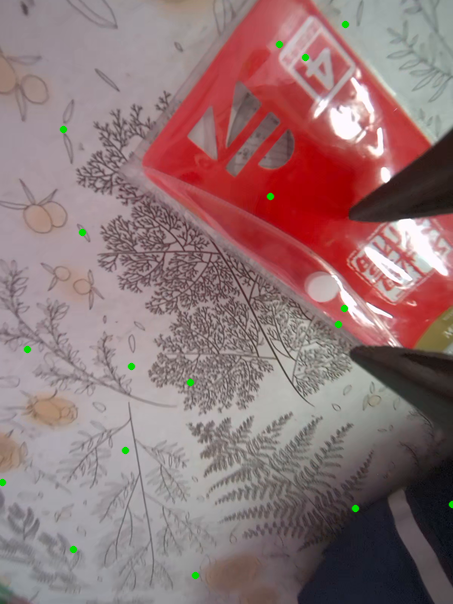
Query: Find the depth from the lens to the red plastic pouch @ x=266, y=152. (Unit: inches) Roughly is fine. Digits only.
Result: 4
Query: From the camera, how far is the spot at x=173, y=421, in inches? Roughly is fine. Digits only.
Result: 6
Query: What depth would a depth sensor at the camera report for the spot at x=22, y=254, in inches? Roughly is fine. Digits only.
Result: 4
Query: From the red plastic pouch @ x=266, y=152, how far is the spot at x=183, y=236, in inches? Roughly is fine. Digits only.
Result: 2
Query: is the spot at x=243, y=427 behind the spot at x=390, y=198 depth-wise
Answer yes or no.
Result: Yes
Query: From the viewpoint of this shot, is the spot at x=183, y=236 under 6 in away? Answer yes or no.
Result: Yes
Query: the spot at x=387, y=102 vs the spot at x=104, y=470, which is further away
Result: spot at x=104, y=470
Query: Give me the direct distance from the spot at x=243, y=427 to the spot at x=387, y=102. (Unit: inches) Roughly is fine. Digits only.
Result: 6
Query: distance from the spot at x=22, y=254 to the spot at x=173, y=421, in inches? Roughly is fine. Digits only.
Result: 4
